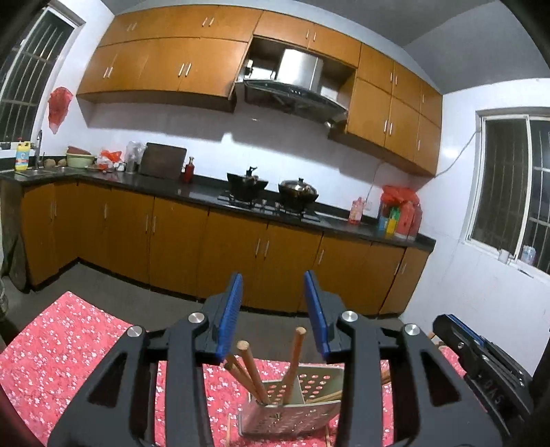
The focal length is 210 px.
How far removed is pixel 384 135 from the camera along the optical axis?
1501 mm

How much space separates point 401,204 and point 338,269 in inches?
37.30

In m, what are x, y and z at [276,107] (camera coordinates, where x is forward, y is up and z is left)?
(1.626, 0.996, -0.019)

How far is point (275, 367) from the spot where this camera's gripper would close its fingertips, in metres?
0.355

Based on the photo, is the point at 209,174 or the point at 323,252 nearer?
the point at 323,252

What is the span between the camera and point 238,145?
173.2 cm

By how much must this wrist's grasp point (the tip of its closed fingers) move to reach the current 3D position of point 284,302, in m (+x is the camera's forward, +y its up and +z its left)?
(1.363, -0.546, -0.075)

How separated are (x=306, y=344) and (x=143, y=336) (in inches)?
56.94

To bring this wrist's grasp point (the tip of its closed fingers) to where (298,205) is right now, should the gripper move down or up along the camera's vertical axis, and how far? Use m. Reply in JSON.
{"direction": "up", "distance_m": 0.167}

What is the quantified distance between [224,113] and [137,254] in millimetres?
1357

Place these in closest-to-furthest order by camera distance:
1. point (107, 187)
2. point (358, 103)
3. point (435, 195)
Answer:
point (107, 187), point (358, 103), point (435, 195)

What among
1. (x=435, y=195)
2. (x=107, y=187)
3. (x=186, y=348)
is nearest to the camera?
(x=186, y=348)

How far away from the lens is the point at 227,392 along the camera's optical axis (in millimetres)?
278

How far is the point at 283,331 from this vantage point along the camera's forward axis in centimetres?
136.2

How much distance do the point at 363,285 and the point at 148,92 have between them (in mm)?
2339

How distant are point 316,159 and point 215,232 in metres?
1.124

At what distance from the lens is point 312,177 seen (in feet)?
6.151

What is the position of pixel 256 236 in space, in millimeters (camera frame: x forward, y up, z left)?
(1339, -80, 110)

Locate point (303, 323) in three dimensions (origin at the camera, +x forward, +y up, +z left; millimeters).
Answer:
(1504, -773, -227)

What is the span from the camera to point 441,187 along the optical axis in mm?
1562

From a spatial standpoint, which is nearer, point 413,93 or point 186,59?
point 186,59

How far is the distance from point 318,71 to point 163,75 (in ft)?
4.030

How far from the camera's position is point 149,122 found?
1.566 meters

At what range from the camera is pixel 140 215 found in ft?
3.949

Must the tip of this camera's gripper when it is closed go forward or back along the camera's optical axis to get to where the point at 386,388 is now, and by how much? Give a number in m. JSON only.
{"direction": "forward", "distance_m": 0.195}

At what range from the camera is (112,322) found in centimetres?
32.2
